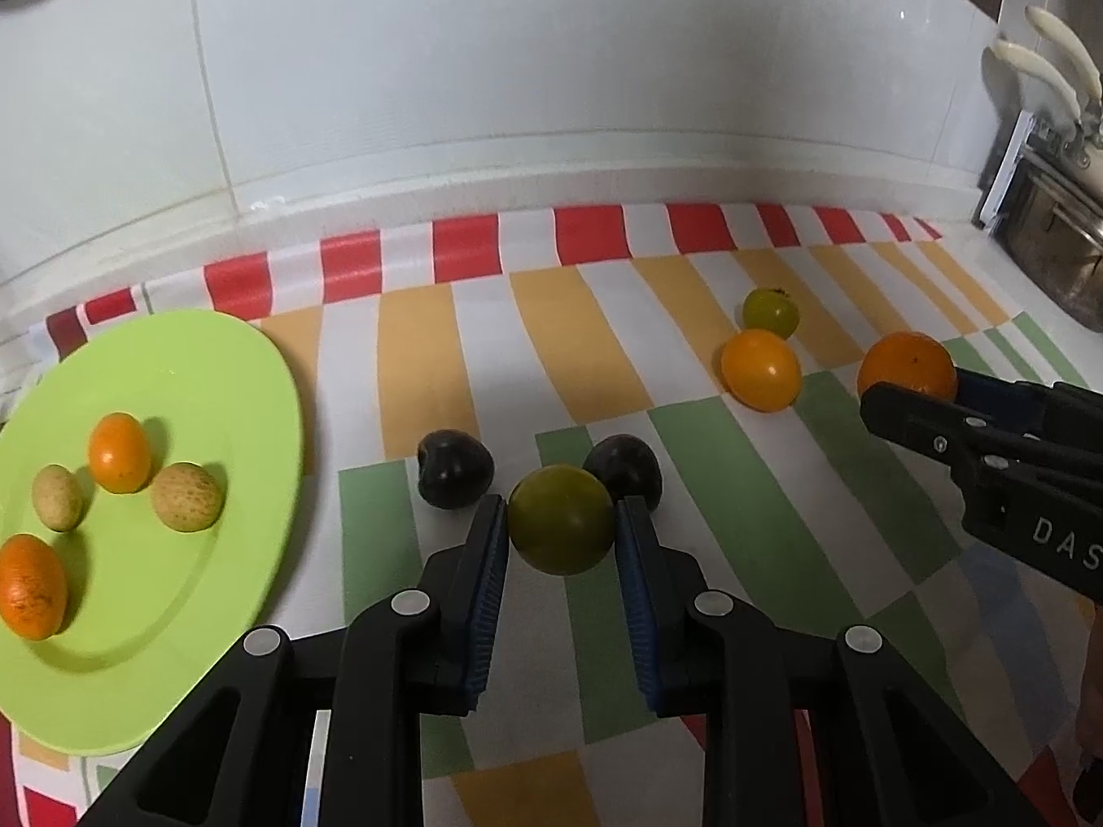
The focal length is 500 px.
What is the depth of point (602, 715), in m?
0.124
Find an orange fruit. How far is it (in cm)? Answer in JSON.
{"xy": [759, 364], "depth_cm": 19.5}
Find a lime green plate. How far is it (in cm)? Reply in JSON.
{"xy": [161, 603], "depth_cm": 12.3}
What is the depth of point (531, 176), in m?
0.268
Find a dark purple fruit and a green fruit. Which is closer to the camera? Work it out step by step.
Dark purple fruit: pixel (455, 467), depth ≈ 15.9 cm
Green fruit: pixel (559, 507), depth ≈ 11.3 cm
Depths: 11.3 < 15.9
Answer: green fruit
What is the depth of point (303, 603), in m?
0.139
